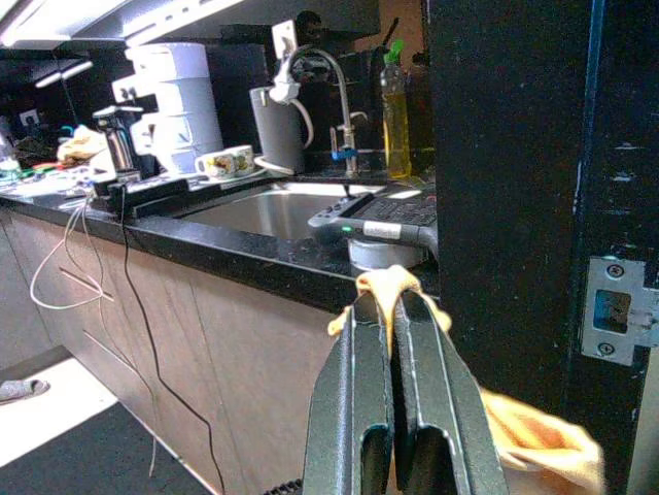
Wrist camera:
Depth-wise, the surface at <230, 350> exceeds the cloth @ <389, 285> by 26.3 in.
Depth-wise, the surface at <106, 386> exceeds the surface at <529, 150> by 41.9 in.
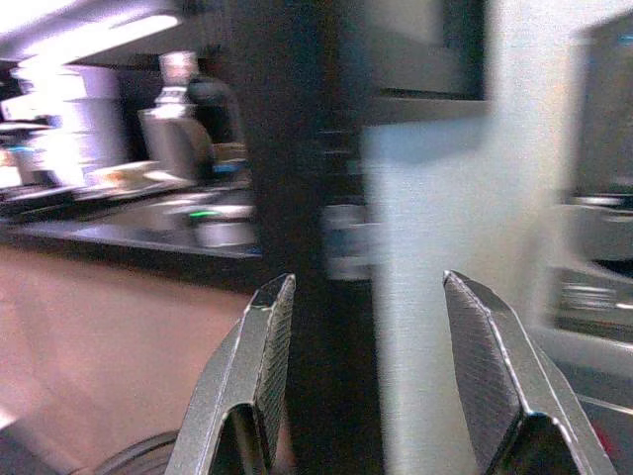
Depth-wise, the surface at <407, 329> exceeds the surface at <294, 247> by 4.1 in.
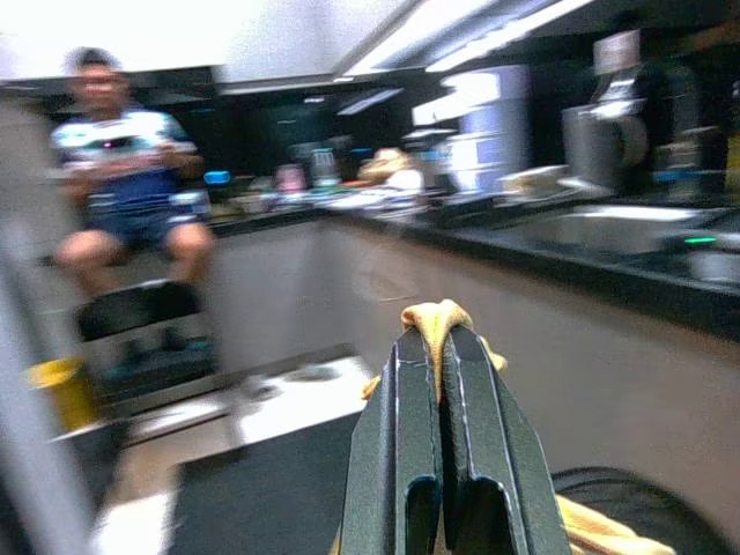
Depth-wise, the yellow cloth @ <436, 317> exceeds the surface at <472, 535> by 1.0 in.
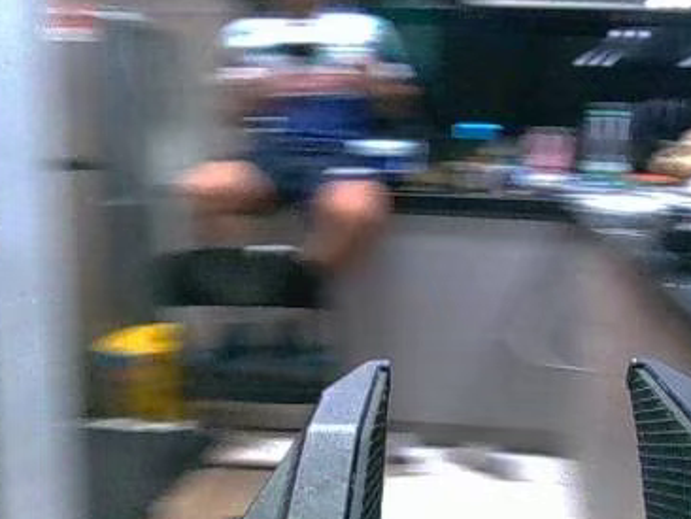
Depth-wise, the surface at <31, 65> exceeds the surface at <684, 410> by 41.7 in.
